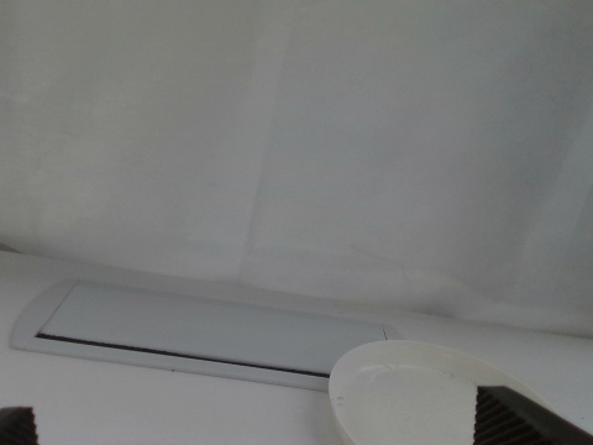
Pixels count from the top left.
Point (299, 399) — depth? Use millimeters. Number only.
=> 424
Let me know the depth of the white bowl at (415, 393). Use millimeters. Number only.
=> 460
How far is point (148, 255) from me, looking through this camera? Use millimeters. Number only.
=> 574
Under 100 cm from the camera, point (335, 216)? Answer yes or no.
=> Yes
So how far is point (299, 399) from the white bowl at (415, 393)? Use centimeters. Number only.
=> 10.1
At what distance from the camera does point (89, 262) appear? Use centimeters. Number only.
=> 57.7
